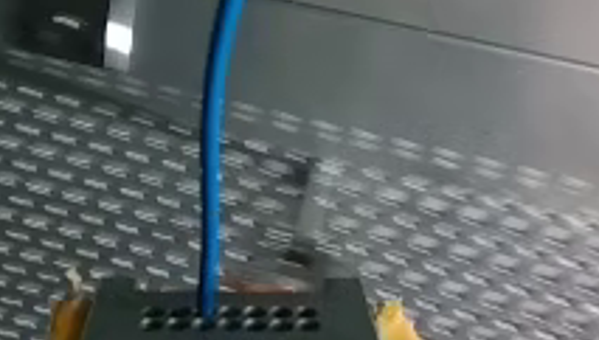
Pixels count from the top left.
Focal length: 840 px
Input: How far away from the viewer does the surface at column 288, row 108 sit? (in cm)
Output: 42.2 cm
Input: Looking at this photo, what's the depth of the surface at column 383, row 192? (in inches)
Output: 16.9 in
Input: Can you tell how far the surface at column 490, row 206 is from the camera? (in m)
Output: 0.426 m
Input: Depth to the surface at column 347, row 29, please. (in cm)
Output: 41.0 cm
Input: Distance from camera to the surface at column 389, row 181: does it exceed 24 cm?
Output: yes
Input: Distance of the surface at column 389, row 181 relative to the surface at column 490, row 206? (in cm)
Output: 5.0 cm
